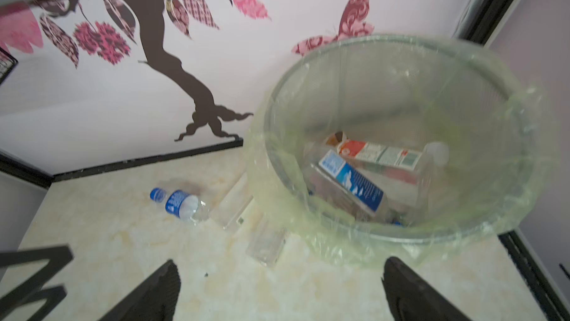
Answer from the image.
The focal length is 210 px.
The distance between the lens and the blue-capped bottle at column 181, row 203 is 469 mm.
To bring the tool in line with the blue-capped bottle at column 181, row 203, nudge it left.
